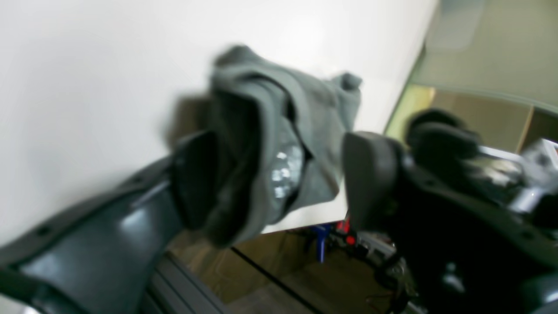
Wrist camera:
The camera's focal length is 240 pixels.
[request] What is the distance between the camera and point 531,36?
[reply] Approx. 505 millimetres.
[request] Estimate the distance between the camera and point 557,72.
[reply] Approx. 485 millimetres.
[request] How far are point 531,36 and point 557,72 from each other?
[reply] Approx. 95 millimetres.
